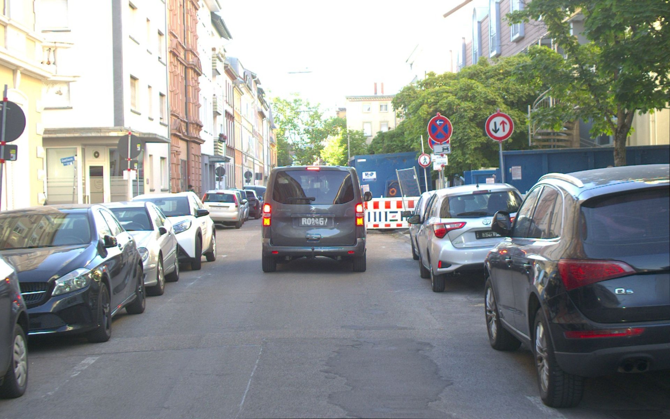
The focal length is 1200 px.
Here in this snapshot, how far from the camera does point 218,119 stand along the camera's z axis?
7374 cm

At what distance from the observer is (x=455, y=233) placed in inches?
674

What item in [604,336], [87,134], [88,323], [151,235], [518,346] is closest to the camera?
[604,336]

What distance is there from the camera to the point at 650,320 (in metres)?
7.75

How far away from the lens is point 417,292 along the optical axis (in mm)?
17604

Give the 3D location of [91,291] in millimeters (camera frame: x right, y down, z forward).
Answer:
(-2432, 865, 12070)

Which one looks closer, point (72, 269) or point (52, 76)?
point (72, 269)

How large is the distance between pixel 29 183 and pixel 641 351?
830 inches

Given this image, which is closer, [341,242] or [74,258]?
[74,258]

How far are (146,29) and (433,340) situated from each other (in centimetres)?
3603

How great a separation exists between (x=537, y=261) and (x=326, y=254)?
447 inches

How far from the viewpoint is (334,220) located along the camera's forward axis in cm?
2029

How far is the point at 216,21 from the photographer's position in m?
73.8

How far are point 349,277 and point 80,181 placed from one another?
24.1 metres

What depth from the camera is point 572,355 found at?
25.9ft

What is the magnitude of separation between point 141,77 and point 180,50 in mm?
11193

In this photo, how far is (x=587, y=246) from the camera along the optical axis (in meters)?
7.83

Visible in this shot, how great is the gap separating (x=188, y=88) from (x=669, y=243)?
52.6 m

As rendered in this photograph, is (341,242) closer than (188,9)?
Yes

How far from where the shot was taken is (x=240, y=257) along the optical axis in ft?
86.8

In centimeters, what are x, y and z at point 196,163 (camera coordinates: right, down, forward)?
(-704, -212, 6175)

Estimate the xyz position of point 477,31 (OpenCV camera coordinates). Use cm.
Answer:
(959, -1141, 7900)

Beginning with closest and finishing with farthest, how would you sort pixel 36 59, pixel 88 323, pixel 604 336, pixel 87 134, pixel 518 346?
1. pixel 604 336
2. pixel 518 346
3. pixel 88 323
4. pixel 36 59
5. pixel 87 134
